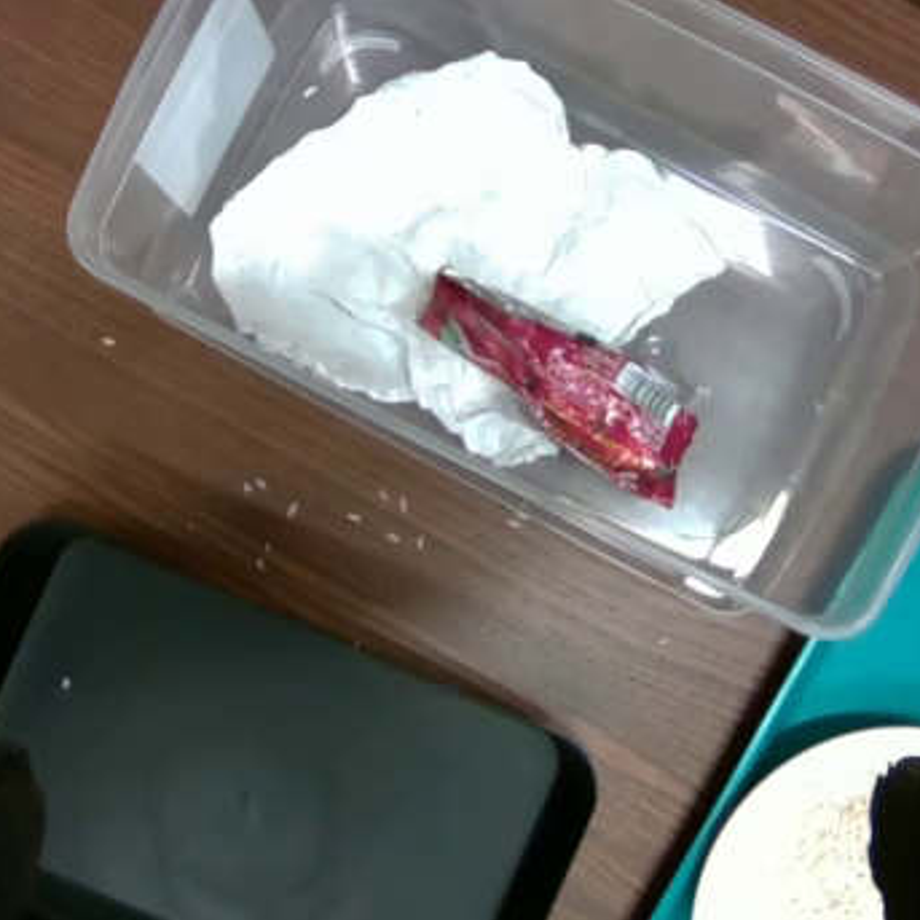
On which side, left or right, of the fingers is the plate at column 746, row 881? It's right for the plate at column 746, row 881.
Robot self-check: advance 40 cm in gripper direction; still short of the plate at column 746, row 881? no
